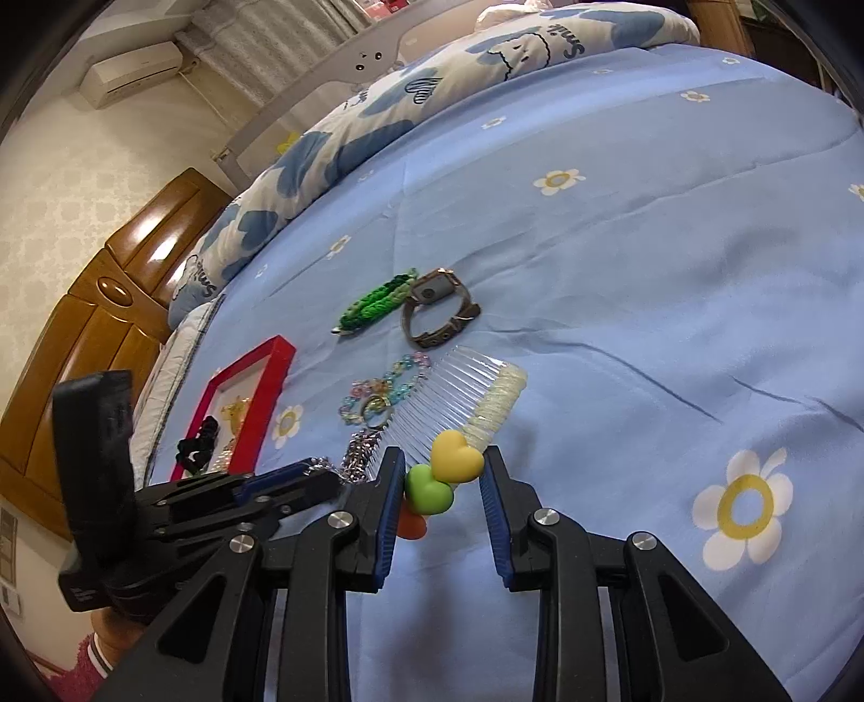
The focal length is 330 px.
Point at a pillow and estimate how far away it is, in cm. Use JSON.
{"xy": [163, 383], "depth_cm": 62.2}
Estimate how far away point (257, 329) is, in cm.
47.6
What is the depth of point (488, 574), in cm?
12.3
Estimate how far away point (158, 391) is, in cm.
60.7
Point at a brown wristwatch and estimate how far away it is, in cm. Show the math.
Position in the image: (439, 283)
Endpoints: (404, 330), (464, 287)
Span in the image = sqrt((464 - 404)^2 + (330 - 287)^2) = 74 px
Actual span: about 5.7 cm
Distance = focal length * actual span / span in the image = 330 * 5.7 / 74 = 25.4 cm
